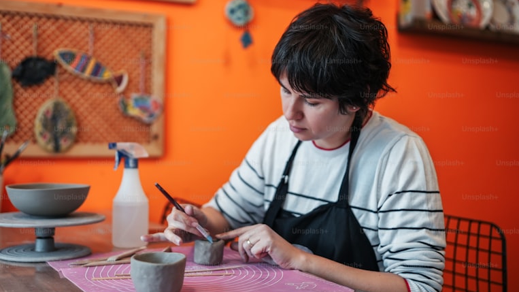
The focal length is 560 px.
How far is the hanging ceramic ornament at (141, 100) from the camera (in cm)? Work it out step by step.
Opposite edges: (145, 57), (120, 110)
Real span: about 25.7 cm
Apparent span = sqrt((145 - 120)^2 + (110 - 57)^2) = 59 px
Depth = focal length * real span / apparent span = 560 * 25.7 / 59 = 243.9 cm
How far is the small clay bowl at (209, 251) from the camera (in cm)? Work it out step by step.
Opposite edges: (193, 252), (223, 252)
Real span: about 7.8 cm
Apparent span = 223 - 193 = 30 px
Depth = focal length * real span / apparent span = 560 * 7.8 / 30 = 145.6 cm
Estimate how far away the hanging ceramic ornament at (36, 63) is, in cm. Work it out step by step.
Opposite edges: (37, 25), (12, 78)
Real span: about 23.9 cm
Apparent span = sqrt((37 - 12)^2 + (78 - 25)^2) = 59 px
Depth = focal length * real span / apparent span = 560 * 23.9 / 59 = 226.8 cm
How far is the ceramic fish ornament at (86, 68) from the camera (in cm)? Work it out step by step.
Opposite edges: (53, 52), (127, 84)
Real span: about 34.1 cm
Apparent span = sqrt((127 - 53)^2 + (84 - 52)^2) = 81 px
Depth = focal length * real span / apparent span = 560 * 34.1 / 81 = 235.8 cm
